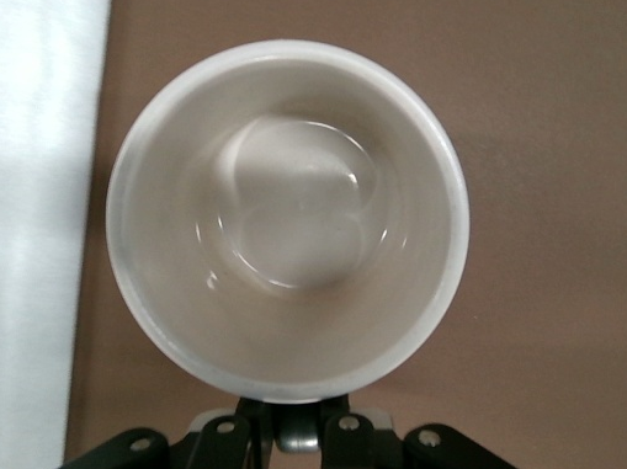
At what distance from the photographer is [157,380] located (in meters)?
0.23

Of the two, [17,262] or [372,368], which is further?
[17,262]

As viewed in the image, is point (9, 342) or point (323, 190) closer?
point (323, 190)

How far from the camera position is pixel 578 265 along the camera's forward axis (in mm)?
216

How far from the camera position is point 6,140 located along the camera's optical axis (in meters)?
0.22

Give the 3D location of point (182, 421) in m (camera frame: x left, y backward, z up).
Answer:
(0.062, -0.232, -0.089)

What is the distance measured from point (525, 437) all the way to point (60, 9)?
0.29 metres

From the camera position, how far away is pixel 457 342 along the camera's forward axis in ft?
0.73

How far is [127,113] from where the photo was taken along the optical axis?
214mm

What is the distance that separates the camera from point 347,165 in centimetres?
19.3

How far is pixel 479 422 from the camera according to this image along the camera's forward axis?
0.23 m

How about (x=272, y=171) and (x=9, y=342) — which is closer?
(x=272, y=171)

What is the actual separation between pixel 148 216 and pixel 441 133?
92 millimetres

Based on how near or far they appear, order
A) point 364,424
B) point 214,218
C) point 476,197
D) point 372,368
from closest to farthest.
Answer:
point 364,424 → point 372,368 → point 214,218 → point 476,197

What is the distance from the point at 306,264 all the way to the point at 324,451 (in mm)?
100

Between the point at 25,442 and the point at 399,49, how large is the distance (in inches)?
9.98

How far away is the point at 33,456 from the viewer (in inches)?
9.26

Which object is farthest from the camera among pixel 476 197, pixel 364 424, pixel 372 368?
pixel 476 197

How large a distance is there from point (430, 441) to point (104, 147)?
18.3 centimetres

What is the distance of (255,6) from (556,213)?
0.16 m

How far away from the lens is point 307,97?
16.3 centimetres

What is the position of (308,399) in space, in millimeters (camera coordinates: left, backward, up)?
(1, -139, -47)

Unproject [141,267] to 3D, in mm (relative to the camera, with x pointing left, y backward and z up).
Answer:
(51, -142, -10)
